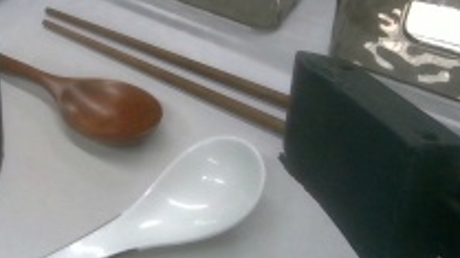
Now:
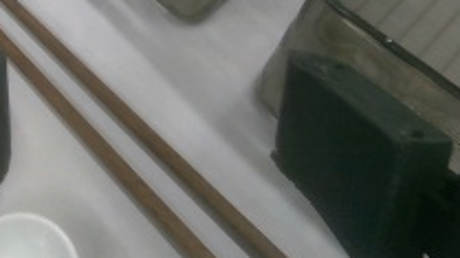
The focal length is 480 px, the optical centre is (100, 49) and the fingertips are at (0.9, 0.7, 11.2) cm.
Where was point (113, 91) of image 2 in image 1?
[234, 78]
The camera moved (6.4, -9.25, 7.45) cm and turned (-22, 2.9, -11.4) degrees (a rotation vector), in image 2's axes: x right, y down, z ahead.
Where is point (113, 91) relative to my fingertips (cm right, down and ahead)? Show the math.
In image 1: (234, 78)
Lens distortion: small
With the camera's turn undone = (234, 78) rotated by (22, -2.9, 11.4) degrees = (223, -85)
Parallax in y = -85 - 91 = -176 px
Pixels from centre = -85 - 49 = -134 px
Depth = (focal length * move down - pixels from centre * move ahead) / parallax = (480 * (-9.25) - (-134) * 7.45) / (-176) = (-4440 - (-998.3)) / (-176) = -3441.7 / (-176) = 19.6 cm
Right of the camera = (x - centre x) * depth / focal length = (113 - 100) * 19.6 / 480 = 0.5 cm
Down from the camera = (y - centre y) * depth / focal length = (91 - 49) * 19.6 / 480 = 1.7 cm
From the fingertips = (right, down, depth) - fingertips = (0.5, 1.7, 19.6) - (0.9, 0.7, 11.2) = (-0.4, 1.0, 8.4) cm
Would closing now pinch that exact spot? no
